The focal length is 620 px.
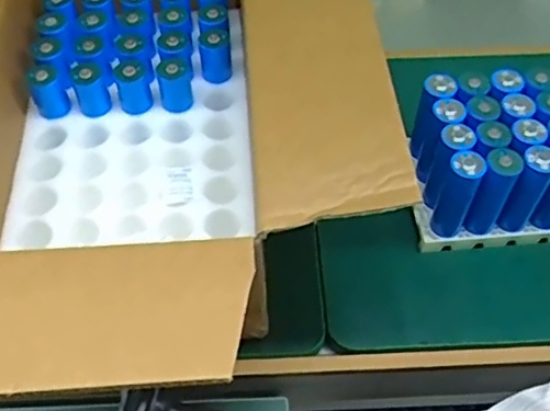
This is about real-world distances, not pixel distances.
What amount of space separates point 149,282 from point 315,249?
315 mm

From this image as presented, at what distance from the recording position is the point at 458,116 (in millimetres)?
749

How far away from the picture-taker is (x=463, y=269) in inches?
31.38

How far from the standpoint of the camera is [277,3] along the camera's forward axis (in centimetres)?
70.8

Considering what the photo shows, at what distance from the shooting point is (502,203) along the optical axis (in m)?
0.753

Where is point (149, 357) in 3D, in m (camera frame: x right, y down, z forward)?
(-0.090, 0.110, 0.448)

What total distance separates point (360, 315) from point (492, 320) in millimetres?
172

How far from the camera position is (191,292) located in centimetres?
49.2

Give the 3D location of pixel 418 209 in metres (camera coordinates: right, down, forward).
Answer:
(0.188, 0.006, 0.813)

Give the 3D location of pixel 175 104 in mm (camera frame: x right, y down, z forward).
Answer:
(-127, -128, 788)

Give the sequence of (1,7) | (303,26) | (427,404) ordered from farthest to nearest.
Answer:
(427,404) → (1,7) → (303,26)

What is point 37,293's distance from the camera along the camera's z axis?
0.502 metres

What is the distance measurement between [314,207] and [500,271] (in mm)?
367

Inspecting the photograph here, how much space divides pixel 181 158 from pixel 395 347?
0.338 meters

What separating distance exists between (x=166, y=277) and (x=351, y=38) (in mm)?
329

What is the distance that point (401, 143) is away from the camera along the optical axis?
56.5 centimetres

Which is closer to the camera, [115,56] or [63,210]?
[63,210]

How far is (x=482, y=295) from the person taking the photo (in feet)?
2.609

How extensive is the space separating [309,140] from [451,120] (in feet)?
0.756

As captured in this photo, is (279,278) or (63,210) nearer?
(63,210)

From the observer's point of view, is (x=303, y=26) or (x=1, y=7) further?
(x=1, y=7)

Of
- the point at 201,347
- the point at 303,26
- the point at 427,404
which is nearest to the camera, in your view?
the point at 201,347

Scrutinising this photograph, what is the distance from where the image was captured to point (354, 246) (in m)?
0.793
